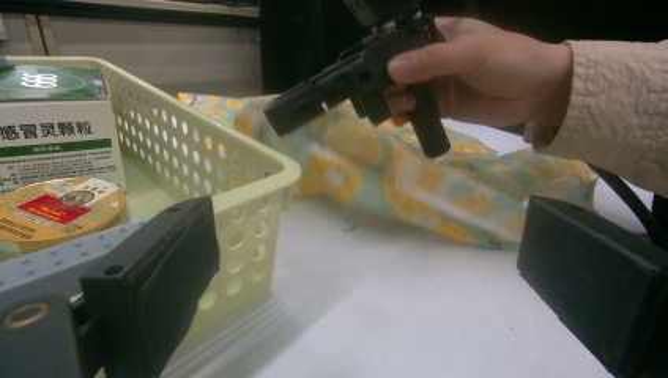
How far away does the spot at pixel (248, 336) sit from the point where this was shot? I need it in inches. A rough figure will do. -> 7 in.
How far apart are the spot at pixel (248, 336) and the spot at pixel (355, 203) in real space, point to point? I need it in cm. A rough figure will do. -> 16 cm.
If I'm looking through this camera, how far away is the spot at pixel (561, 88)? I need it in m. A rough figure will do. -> 0.23 m.
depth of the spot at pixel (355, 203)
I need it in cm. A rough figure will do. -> 31 cm.
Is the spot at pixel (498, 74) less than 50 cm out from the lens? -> Yep.
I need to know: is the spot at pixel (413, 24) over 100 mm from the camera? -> Yep.
